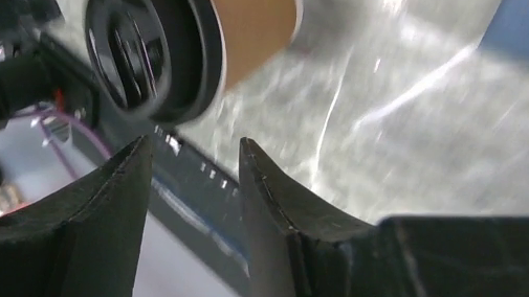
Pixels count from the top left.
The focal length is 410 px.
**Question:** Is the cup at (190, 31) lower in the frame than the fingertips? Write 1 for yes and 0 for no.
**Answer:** 0

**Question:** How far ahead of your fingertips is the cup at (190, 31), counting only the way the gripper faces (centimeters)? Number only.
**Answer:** 4

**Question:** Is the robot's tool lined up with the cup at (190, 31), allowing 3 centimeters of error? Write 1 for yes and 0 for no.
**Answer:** 1

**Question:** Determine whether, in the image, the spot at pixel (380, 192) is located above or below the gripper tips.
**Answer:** below

